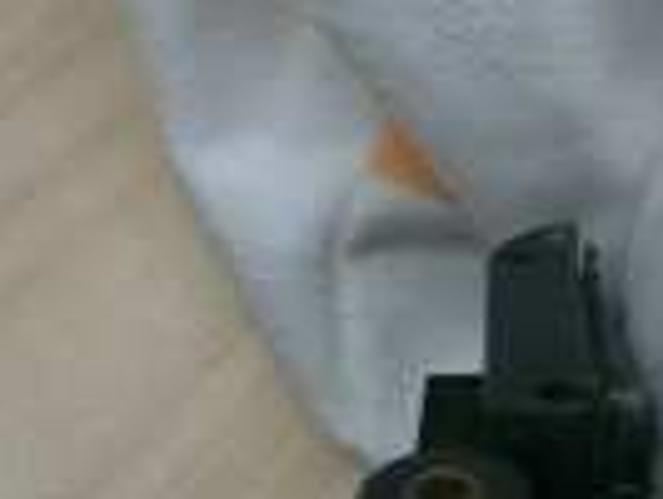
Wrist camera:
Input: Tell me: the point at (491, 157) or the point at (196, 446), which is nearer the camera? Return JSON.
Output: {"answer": "point at (491, 157)"}
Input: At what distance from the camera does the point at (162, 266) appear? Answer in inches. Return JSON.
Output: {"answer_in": 5.3}
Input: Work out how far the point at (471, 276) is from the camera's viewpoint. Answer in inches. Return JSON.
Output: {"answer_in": 4.7}
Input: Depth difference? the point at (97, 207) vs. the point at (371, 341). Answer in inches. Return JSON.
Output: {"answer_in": 0.9}
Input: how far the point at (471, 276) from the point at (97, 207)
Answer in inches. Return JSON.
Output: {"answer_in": 1.9}
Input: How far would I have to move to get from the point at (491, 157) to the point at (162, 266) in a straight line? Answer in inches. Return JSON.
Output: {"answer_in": 1.9}
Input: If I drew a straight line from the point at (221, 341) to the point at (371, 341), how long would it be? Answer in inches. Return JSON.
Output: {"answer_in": 0.9}
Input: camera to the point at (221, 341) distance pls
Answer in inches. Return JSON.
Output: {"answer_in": 5.1}
